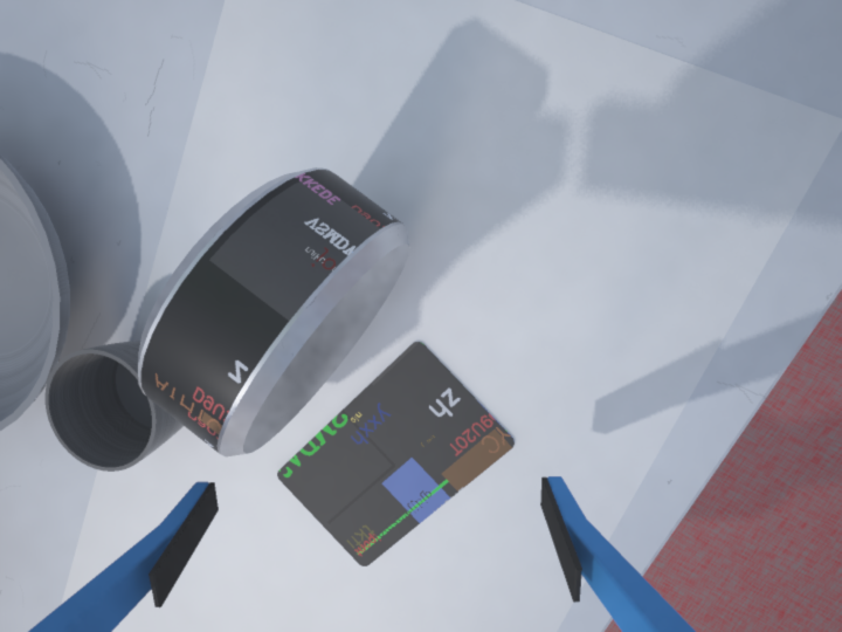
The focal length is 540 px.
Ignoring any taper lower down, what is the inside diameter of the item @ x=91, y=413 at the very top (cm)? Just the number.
4.3
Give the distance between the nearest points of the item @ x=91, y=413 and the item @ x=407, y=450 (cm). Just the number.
4.2
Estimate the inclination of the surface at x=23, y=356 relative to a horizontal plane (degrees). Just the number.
24
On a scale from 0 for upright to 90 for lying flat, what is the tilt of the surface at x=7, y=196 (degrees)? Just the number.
65
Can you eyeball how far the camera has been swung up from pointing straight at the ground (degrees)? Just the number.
15
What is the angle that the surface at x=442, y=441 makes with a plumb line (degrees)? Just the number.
90
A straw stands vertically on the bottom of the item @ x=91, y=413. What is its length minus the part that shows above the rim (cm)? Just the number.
3.0
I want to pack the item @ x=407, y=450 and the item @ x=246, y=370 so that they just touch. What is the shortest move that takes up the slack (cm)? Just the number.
1.5
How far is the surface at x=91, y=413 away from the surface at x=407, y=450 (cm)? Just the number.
12.7
